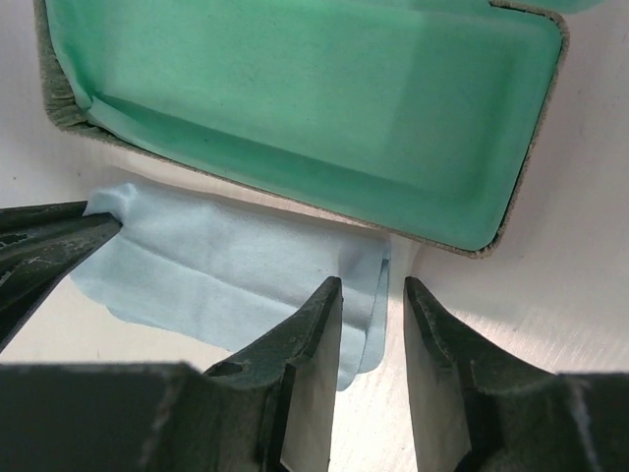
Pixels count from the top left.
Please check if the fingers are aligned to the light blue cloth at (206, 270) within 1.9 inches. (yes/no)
No

